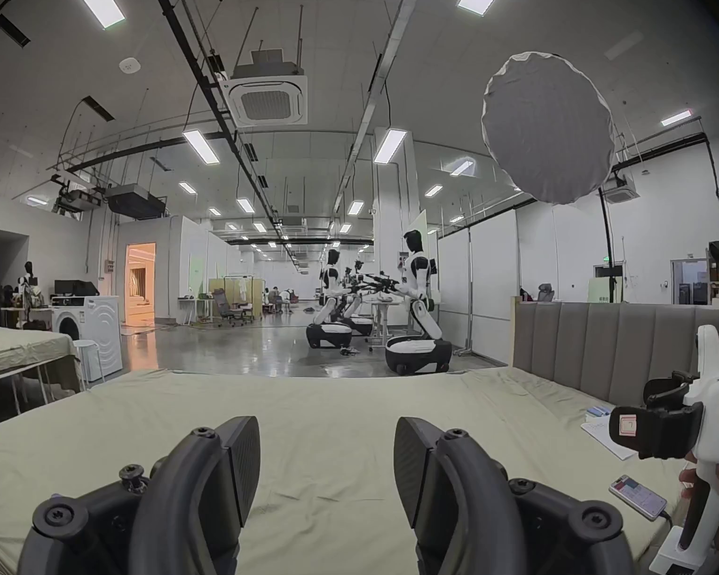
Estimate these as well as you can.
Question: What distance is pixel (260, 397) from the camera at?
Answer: Its depth is about 2.8 ft.

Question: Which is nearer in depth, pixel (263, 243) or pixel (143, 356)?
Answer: Pixel (143, 356) is closer to the camera.

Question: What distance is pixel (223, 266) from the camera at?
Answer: 25.5 ft, roughly.

